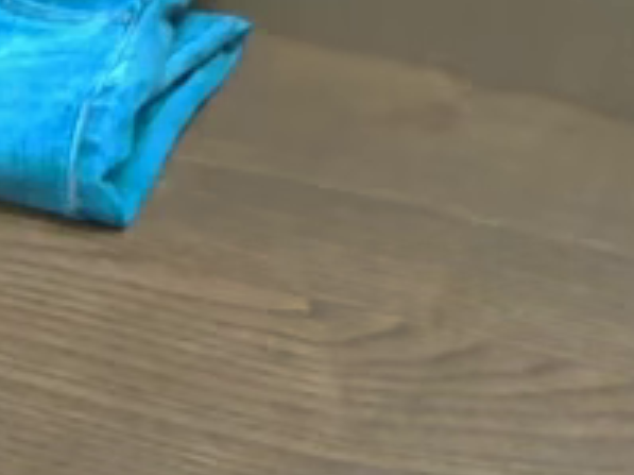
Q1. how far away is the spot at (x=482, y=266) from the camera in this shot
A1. ~45 cm

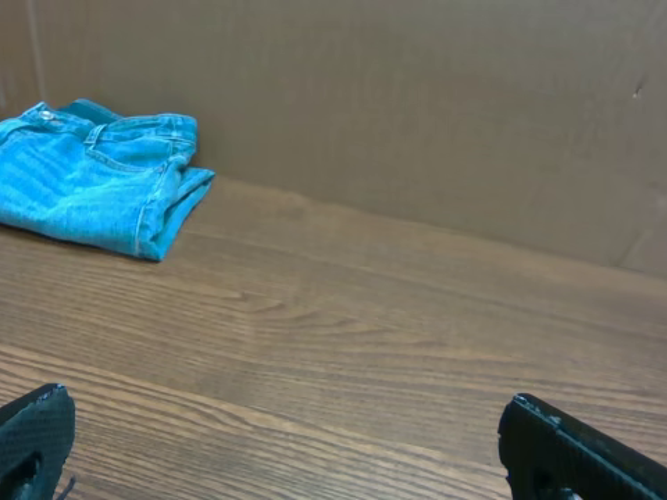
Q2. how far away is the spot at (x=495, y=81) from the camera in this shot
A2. ~54 cm

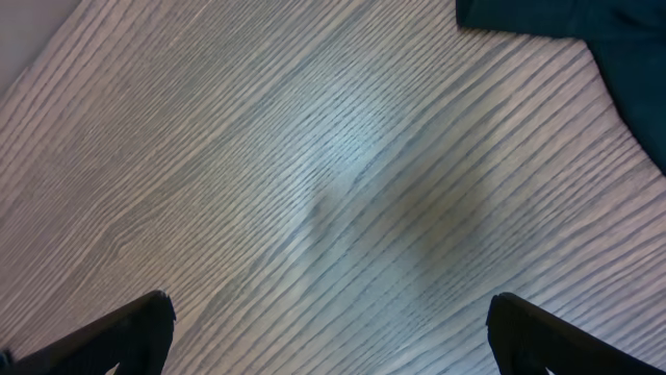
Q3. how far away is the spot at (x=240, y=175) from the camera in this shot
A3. ~26 cm

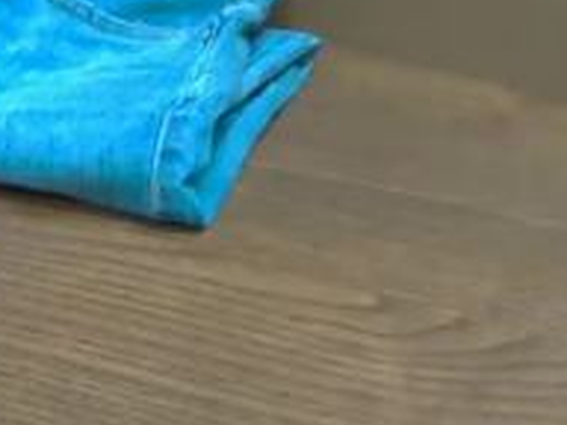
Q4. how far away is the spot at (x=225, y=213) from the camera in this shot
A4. ~46 cm

